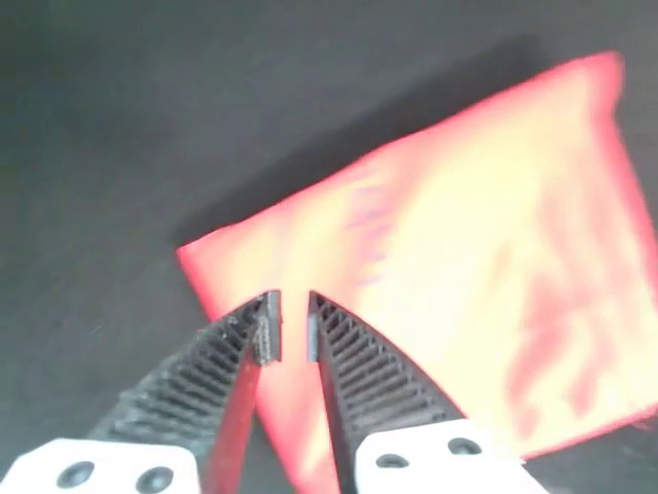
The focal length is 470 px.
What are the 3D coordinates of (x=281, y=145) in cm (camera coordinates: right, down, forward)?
(-1.6, -4.0, 19.9)

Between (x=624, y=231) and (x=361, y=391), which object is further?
(x=624, y=231)

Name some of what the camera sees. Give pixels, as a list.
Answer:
- folded red fabric shirt (463, 247)

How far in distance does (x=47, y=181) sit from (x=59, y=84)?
1.61 inches

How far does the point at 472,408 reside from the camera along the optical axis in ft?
0.658

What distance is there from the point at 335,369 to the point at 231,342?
0.027 meters

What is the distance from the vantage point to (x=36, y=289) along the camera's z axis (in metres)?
0.207

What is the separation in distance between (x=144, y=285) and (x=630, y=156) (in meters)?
0.213

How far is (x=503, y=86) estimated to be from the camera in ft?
0.635

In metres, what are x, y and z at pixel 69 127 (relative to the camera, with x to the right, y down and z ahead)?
(-0.105, -0.048, 0.199)

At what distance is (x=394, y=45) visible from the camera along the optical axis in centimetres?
19.4

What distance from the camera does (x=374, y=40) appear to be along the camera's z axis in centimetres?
19.4

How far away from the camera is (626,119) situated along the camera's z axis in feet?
0.635

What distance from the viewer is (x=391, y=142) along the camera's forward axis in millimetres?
198

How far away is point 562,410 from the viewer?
0.195 m

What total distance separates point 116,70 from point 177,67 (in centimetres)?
2.5

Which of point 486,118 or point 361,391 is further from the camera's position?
point 486,118

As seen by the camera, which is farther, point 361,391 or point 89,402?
point 89,402
